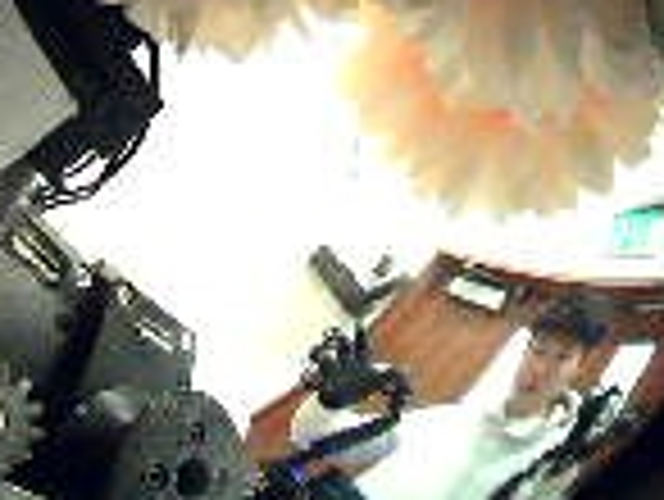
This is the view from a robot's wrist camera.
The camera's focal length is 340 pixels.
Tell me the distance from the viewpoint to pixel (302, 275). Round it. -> Approximately 159 centimetres.
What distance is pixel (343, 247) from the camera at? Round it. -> Approximately 166 centimetres.
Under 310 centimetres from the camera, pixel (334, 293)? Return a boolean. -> True
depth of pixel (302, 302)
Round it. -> Approximately 164 centimetres.
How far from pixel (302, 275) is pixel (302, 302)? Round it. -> Approximately 13 centimetres.
